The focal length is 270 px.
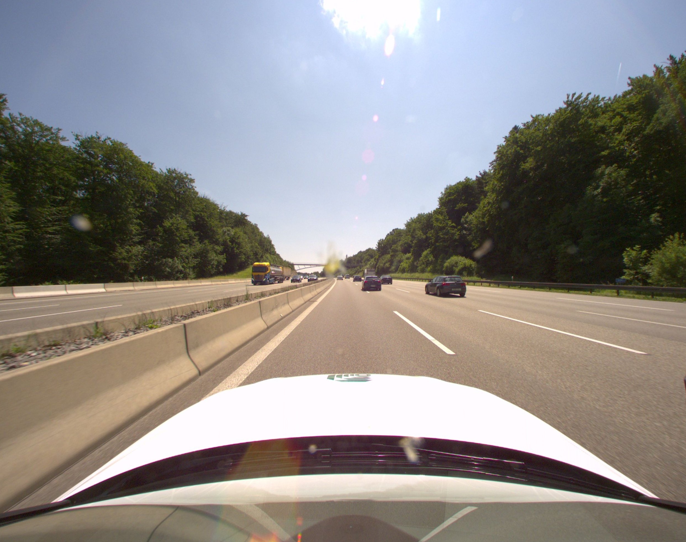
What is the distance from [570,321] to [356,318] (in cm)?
660

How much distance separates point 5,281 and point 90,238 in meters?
58.4

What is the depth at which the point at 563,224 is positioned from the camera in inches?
1434

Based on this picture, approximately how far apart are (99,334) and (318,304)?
9.91m

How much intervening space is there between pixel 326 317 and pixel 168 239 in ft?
201

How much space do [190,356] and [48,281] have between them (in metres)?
4.70

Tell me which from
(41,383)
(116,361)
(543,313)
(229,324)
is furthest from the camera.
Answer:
(543,313)

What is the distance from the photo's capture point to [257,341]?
243 inches

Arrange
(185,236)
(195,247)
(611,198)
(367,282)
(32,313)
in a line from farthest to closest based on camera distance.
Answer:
(195,247), (185,236), (611,198), (367,282), (32,313)

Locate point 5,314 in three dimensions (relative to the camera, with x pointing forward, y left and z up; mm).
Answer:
(5249, 6522, -838)

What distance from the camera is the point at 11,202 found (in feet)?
134

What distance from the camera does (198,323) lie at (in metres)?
4.51

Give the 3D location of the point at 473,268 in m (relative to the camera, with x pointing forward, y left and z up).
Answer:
(50.90, -24.90, 0.46)

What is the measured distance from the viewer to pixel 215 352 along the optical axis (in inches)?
185

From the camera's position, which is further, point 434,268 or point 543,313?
point 434,268

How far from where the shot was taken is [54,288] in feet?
20.0

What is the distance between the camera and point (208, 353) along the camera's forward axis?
4.56 metres

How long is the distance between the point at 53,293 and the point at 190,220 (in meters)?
72.5

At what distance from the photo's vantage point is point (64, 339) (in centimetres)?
389

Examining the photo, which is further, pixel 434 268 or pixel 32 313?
pixel 434 268

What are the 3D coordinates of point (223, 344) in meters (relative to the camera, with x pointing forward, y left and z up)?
(5.11, 2.27, -1.38)

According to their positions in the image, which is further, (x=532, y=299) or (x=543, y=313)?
(x=532, y=299)

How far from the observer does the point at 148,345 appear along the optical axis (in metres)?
3.33
